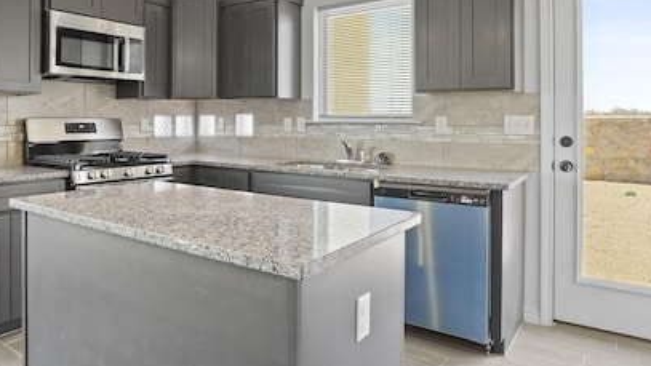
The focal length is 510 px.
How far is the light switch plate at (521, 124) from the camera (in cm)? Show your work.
Opposite edges: (503, 125), (535, 125)
Physical size: about 20.7 cm
Size in the image = 535 - 503 = 32 px
Distance = focal length * physical size / size in the image = 510 * 20.7 / 32 = 329.9 cm
